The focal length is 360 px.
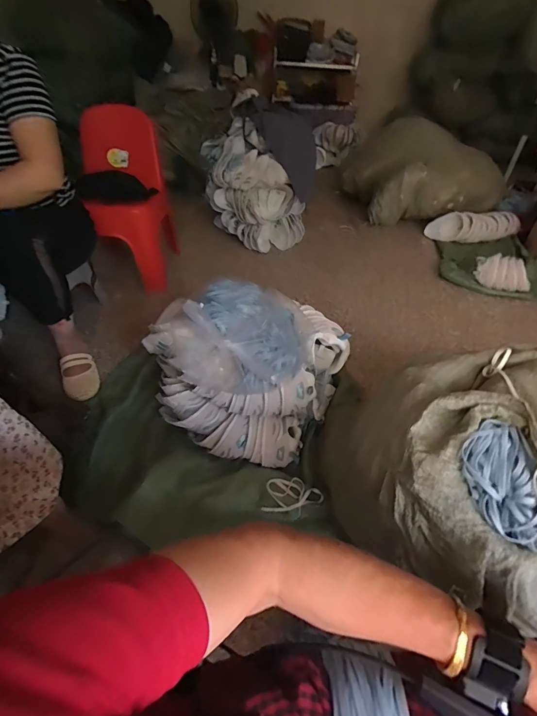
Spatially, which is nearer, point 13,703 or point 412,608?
point 13,703

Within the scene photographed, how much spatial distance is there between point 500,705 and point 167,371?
874mm

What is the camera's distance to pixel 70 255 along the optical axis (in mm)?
1084

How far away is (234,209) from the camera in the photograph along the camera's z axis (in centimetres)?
178.2

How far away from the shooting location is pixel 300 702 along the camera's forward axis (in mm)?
314

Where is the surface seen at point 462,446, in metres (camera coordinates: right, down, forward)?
(0.282, 0.128, 0.524)

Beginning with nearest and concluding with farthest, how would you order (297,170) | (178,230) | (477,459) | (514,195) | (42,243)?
(477,459)
(42,243)
(178,230)
(297,170)
(514,195)

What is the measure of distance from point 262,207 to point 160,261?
57.2 centimetres

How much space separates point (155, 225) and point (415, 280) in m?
1.19

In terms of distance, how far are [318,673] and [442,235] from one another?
2001mm

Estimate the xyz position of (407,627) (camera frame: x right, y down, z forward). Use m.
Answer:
(0.104, 0.202, 0.271)

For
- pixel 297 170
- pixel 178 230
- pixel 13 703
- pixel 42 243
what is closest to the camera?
pixel 13 703

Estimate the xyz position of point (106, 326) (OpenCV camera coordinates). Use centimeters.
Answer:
(-60.3, -11.8, 134.4)

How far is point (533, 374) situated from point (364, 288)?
3.500 feet

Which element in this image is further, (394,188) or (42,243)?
(394,188)

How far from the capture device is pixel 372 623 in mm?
279

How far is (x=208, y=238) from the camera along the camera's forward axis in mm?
1662

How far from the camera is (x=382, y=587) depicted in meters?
0.28

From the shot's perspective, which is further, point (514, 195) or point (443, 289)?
point (514, 195)

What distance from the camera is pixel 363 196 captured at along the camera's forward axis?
85.60 inches

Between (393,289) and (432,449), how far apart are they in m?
1.24

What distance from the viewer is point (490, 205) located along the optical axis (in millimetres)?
2002

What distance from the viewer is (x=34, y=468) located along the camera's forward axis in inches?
17.12
